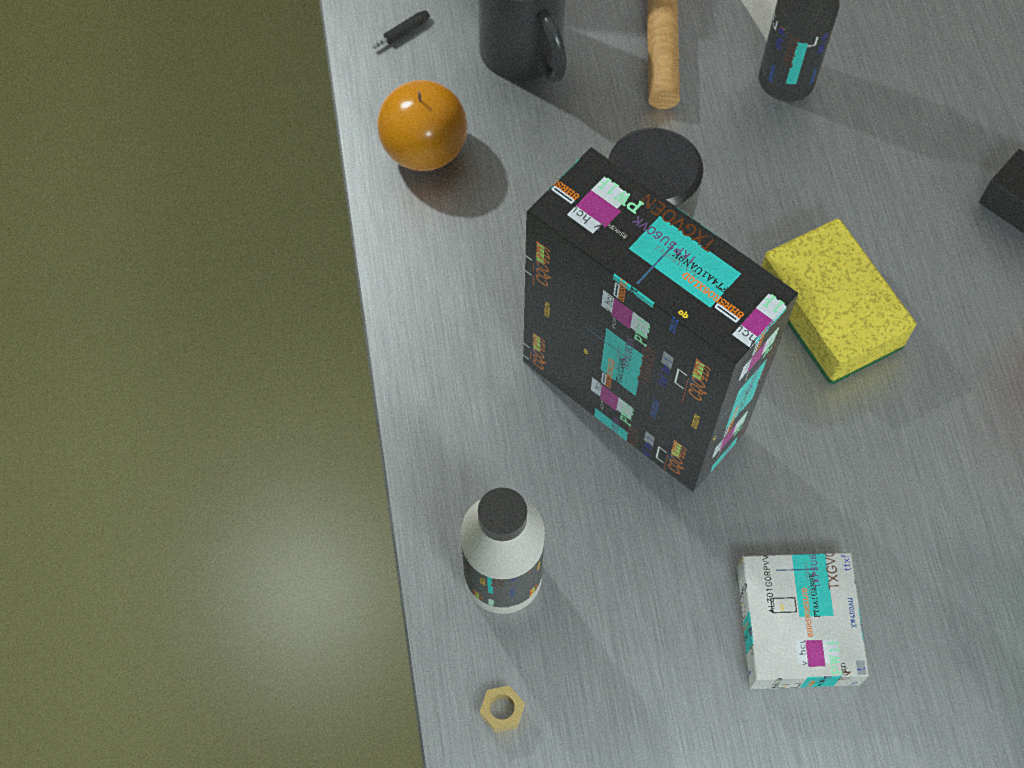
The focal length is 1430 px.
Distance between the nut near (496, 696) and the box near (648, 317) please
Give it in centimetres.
27.3
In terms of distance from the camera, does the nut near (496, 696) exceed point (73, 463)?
no
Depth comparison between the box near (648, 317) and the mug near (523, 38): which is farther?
mug
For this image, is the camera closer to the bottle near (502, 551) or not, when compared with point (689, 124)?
yes
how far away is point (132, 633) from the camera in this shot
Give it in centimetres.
190.5
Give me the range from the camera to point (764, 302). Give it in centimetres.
83.7
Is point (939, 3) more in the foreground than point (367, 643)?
yes
